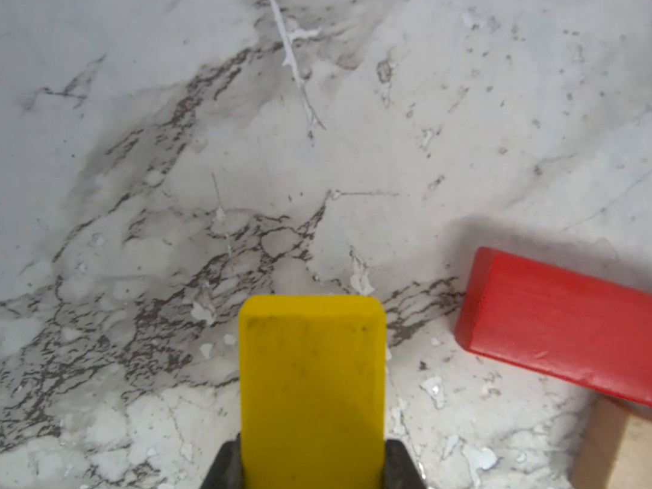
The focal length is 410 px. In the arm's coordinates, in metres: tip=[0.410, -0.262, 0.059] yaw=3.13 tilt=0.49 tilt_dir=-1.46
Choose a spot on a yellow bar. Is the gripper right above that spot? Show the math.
Yellow bar: pixel (310, 339)
Going straight down, the gripper lands at: (302, 456)
Offset right in the image ≈ 0.003 m
Offset up in the image ≈ 0.029 m
Image right, in the arm's axes = (cos(yaw), sin(yaw)) = (cos(3.13), sin(3.13)) = (-1.000, 0.012)
Image up, in the arm's axes = (-sin(yaw), cos(yaw)) = (-0.012, -1.000)
Move = offset right · image right + offset up · image up = 0.003 · (-1.000, 0.012) + 0.029 · (-0.012, -1.000) = (-0.003, -0.029) m
New position = tip + move = (0.410, -0.262) + (-0.003, -0.029) = (0.407, -0.291) m
Length of the move = √((-0.003)² + (-0.029)²) = 0.029 m
Lined up (within 0.02 m)? 0.029 ≥ 0.02, so no
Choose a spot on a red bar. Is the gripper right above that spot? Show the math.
Red bar: pixel (611, 337)
Going straight down, the gripper lands at: (302, 456)
Offset right in the image ≈ 0.087 m
Offset up in the image ≈ 0.021 m
Image right, in the arm's axes = (cos(yaw), sin(yaw)) = (cos(3.13), sin(3.13)) = (-1.000, 0.012)
Image up, in the arm's axes = (-sin(yaw), cos(yaw)) = (-0.012, -1.000)
Move = offset right · image right + offset up · image up = 0.087 · (-1.000, 0.012) + 0.021 · (-0.012, -1.000) = (-0.087, -0.020) m
New position = tip + move = (0.410, -0.262) + (-0.087, -0.020) = (0.323, -0.282) m
Length of the move = √((-0.087)² + (-0.020)²) = 0.089 m
Lined up (within 0.02 m)? 0.089 ≥ 0.02, so no
